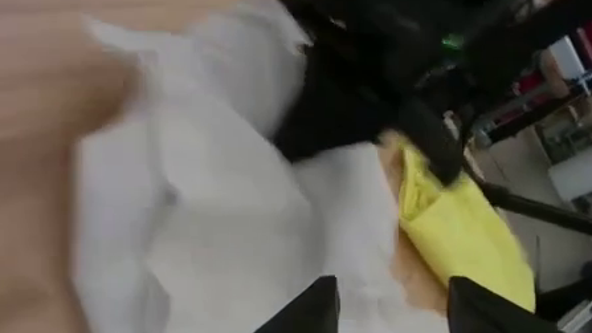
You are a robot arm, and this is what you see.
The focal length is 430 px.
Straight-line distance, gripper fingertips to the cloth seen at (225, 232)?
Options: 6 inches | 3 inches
6 inches
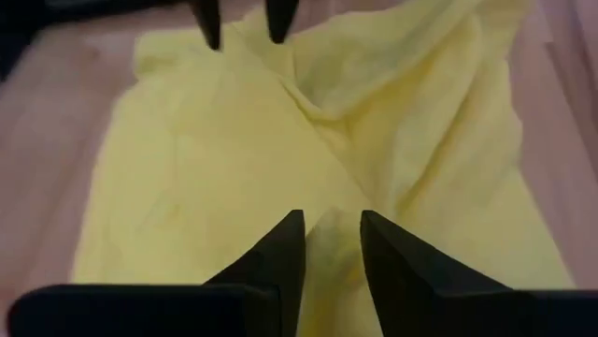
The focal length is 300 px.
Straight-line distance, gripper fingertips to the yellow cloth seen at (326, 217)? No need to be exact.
2 inches
